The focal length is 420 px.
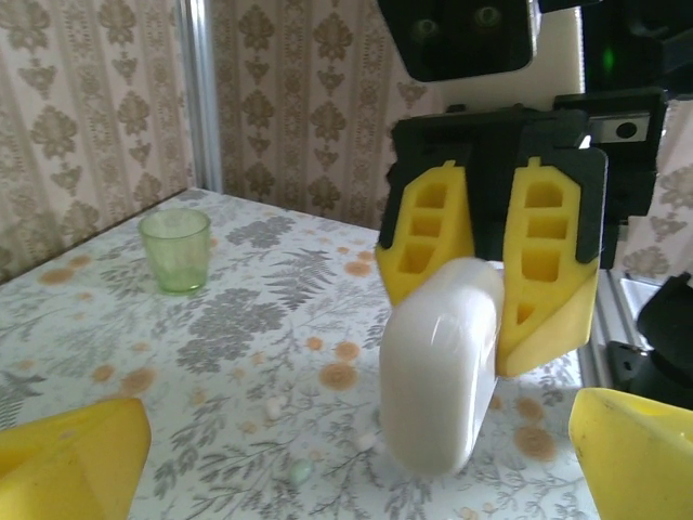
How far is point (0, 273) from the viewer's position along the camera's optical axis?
54.7cm

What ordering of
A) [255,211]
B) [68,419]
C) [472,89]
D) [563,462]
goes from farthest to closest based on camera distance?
1. [255,211]
2. [563,462]
3. [472,89]
4. [68,419]

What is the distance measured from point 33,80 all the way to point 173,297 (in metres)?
0.33

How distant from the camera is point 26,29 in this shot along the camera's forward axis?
1.669 feet

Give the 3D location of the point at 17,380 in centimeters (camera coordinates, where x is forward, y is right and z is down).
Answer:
(41.0, -32.6, 11.8)

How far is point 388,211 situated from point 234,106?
0.75 meters

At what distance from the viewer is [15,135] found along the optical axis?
52.5 centimetres

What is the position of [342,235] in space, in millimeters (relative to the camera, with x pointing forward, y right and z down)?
(723, -13, -43)

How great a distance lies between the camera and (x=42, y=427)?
0.07 meters

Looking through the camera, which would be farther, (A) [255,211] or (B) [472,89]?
(A) [255,211]

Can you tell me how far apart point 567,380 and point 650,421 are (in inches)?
18.06

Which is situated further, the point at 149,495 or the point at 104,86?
the point at 104,86

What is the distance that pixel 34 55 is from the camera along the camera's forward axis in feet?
1.72

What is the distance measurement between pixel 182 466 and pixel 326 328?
219 millimetres

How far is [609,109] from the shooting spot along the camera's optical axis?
5.65 inches

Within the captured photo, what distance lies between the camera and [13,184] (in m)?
0.54

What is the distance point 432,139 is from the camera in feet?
0.53

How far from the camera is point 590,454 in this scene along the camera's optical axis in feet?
0.28

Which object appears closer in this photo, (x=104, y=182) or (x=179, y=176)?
(x=104, y=182)

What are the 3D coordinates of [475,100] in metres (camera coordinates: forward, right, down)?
(0.164, 0.049, -0.063)

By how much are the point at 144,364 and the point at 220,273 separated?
0.18 m

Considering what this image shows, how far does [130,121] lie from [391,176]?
2.213 feet

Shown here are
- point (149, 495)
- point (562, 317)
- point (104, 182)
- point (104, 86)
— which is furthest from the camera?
point (104, 182)
